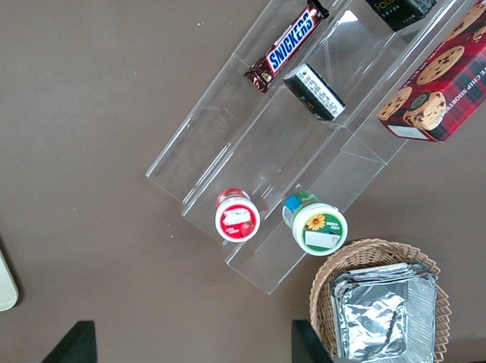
Prompt: Point to a red-lidded bottle. It may not be in the frame, in which case answer "None".
Response: column 235, row 217

